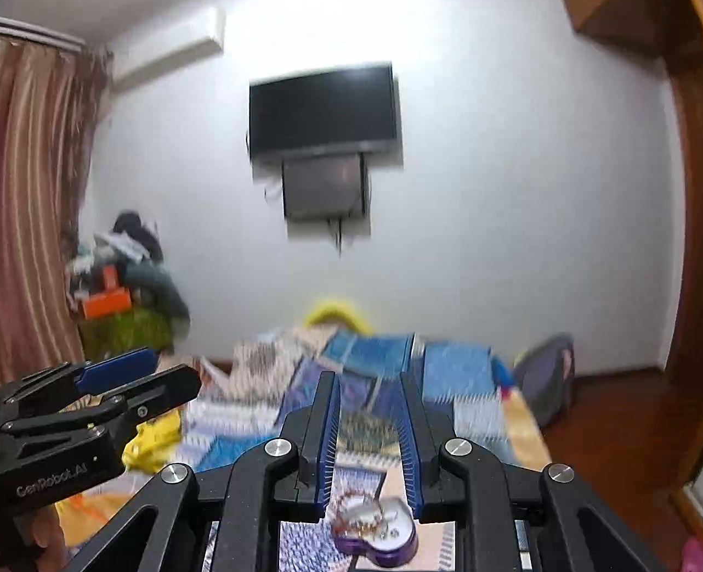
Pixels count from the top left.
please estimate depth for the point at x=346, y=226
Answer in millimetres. Roughly 1636 mm.
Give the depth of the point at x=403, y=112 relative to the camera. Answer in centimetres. The point at x=403, y=112 sits about 147.8 cm away.
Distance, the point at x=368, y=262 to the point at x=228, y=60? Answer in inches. Just about 55.9 in.
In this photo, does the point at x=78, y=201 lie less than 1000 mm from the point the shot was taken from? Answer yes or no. No.
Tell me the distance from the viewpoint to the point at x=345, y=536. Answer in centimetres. I'd estimate 31.9 cm.
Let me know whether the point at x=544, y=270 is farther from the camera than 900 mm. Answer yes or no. Yes.
